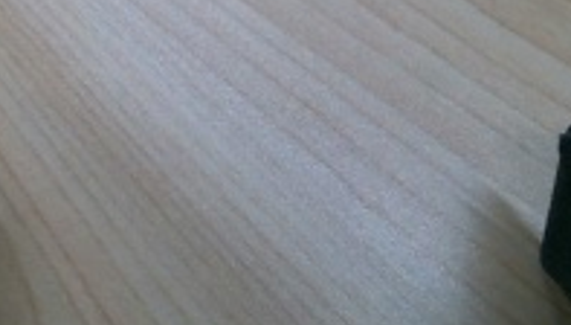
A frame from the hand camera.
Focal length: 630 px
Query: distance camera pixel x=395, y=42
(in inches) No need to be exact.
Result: 5 inches.
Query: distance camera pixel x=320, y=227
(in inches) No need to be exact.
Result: 4 inches.
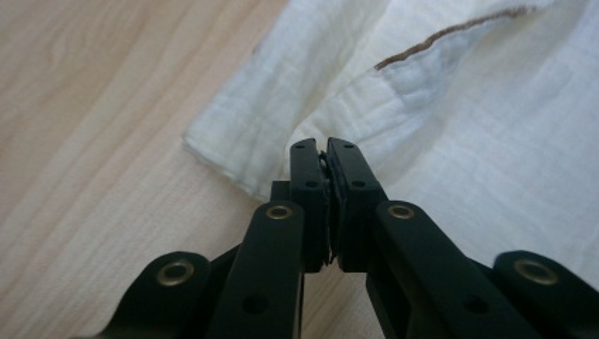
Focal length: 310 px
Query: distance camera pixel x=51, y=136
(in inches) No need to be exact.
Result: 5 inches.
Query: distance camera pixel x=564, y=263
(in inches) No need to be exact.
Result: 4 inches.
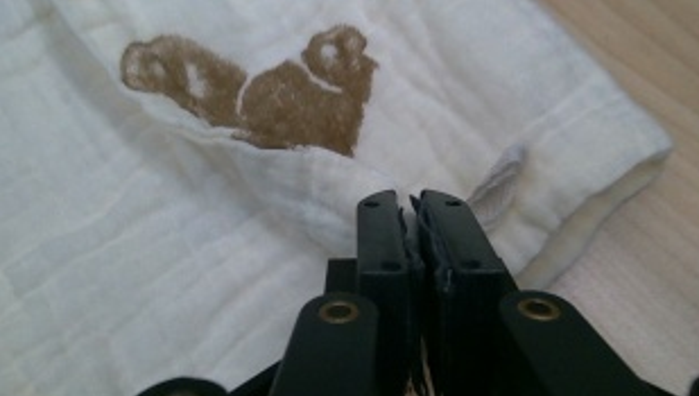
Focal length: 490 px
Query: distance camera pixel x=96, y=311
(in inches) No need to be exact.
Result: 4 inches.
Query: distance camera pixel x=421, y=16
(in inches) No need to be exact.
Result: 6 inches.
